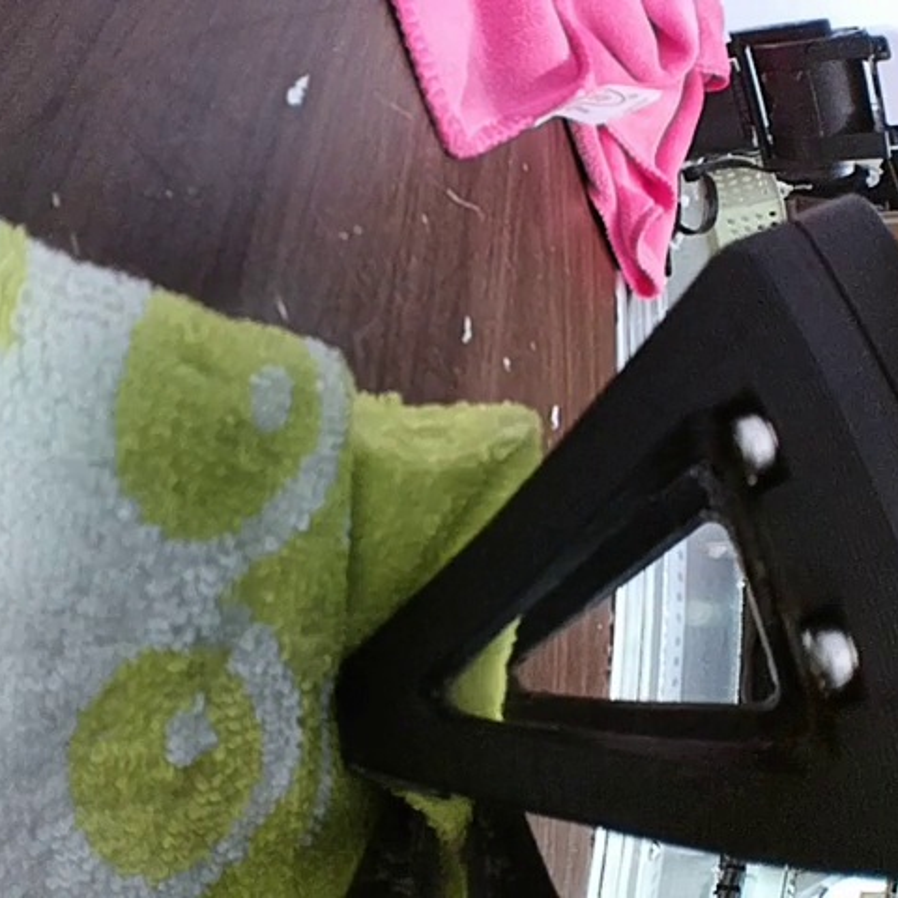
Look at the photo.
In the photo, does the towel at <126, 515> appear to the left of the hand?
A: No
B: Yes
B: Yes

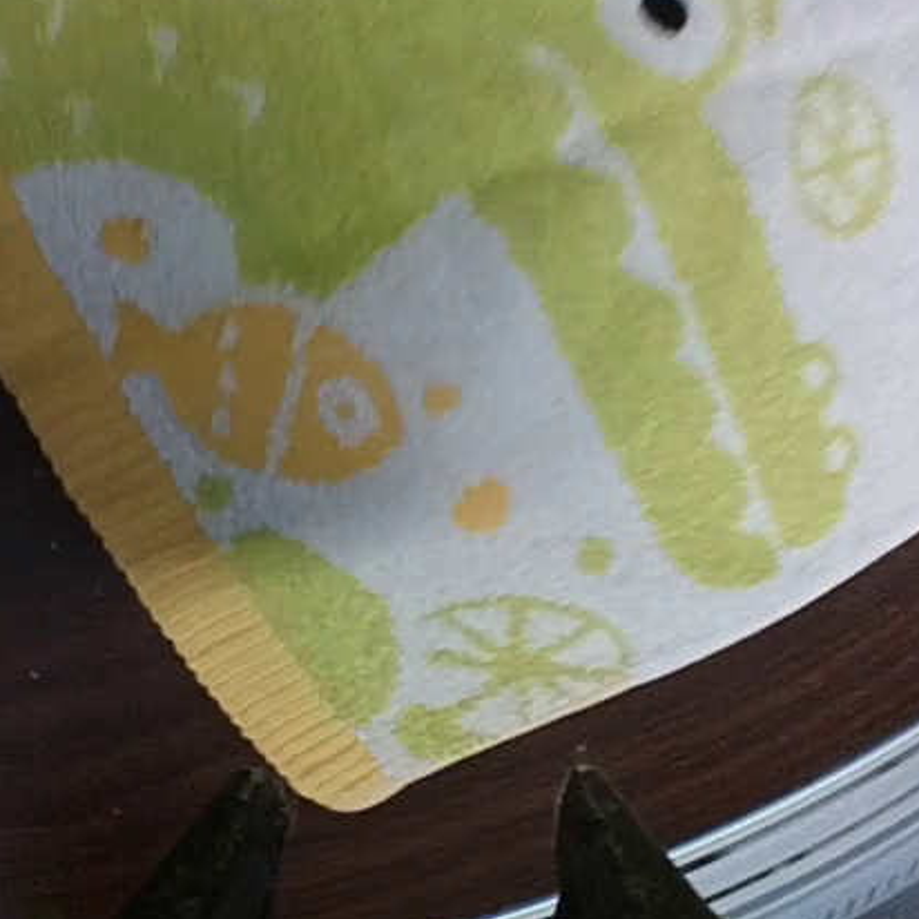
In the photo, does the towel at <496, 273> appear to the left of the hand?
A: Yes
B: No
B: No

